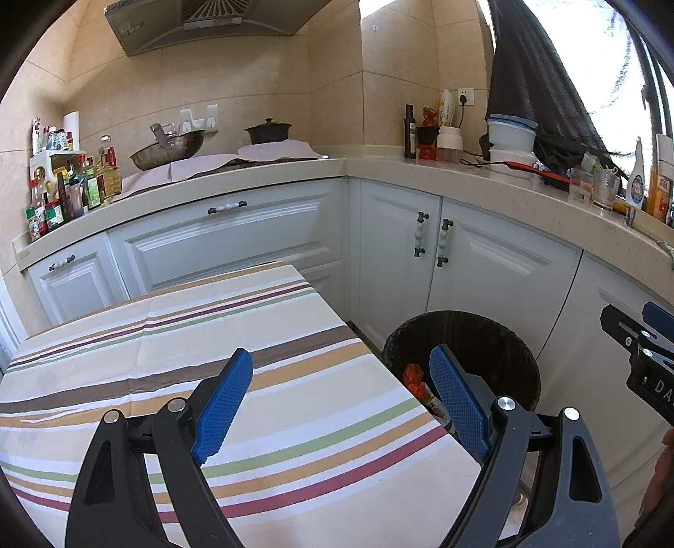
What is the true 3D distance from the striped cloth table seen at (177, 337) to the surface at (439, 277)?
(a) 0.267 metres (b) 0.583 metres
b
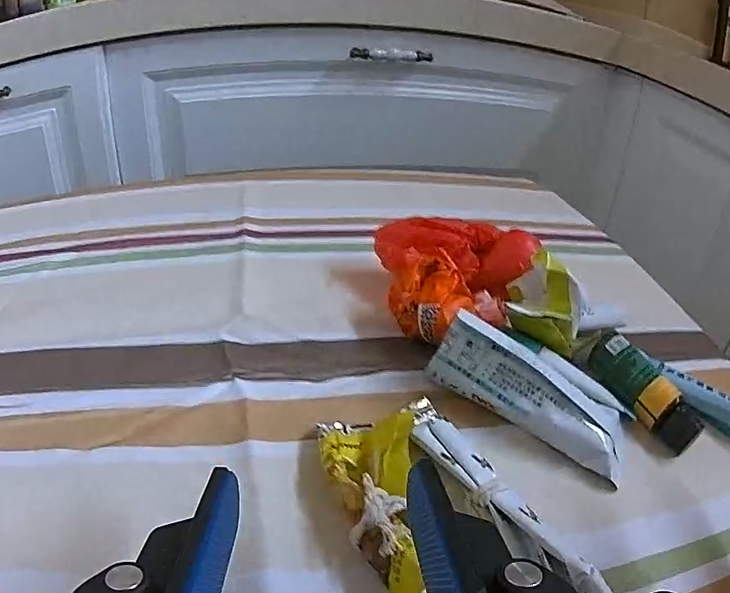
What is the true 3D distance from the white wrapper seen at (488, 486) to the yellow wrapper seen at (381, 511)?
(a) 0.045 metres (b) 0.075 metres
a
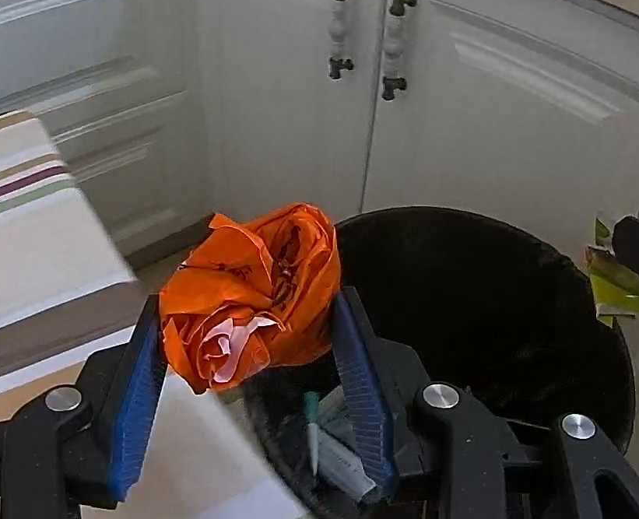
What is the true 3D distance from the black trash bin seen at (515, 289) to the surface at (531, 496)?
(a) 0.618 metres (b) 0.333 metres
b
